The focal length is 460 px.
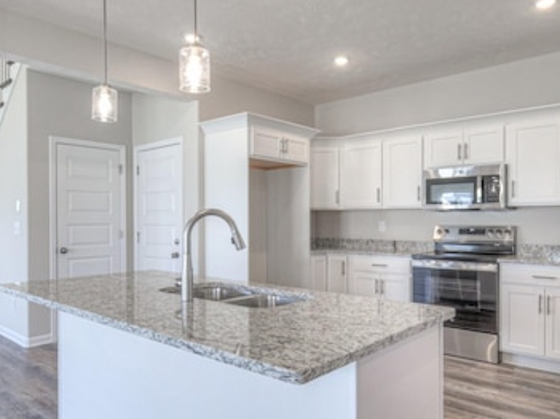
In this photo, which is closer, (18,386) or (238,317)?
(238,317)

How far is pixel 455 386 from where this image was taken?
340cm

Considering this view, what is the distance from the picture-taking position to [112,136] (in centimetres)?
510

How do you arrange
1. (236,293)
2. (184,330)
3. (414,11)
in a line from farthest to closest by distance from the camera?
(414,11) > (236,293) > (184,330)

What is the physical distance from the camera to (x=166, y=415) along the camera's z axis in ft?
6.25

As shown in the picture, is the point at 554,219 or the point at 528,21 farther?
the point at 554,219

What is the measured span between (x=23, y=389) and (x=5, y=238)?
199cm

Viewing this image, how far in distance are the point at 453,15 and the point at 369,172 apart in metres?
1.87

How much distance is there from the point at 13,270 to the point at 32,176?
99 centimetres

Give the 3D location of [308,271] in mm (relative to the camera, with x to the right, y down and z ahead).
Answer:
(284, 632, 4658)

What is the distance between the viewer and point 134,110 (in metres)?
5.23

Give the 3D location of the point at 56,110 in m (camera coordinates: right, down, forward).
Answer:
(-2.24, -0.98, 4.62)

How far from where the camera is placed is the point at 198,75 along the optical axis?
6.61 ft

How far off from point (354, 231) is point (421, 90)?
67.0 inches

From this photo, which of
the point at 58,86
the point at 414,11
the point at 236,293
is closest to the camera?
the point at 236,293

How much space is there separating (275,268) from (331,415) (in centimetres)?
363

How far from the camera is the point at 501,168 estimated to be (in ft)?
13.4

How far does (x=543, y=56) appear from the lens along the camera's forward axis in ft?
13.7

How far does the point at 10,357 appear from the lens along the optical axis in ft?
13.2

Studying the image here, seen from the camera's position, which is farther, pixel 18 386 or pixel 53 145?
pixel 53 145

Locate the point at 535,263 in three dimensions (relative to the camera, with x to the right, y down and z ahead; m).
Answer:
(2.03, 0.44, 3.73)

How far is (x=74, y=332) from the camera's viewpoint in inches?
96.6

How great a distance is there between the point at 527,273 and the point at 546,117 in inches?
51.1
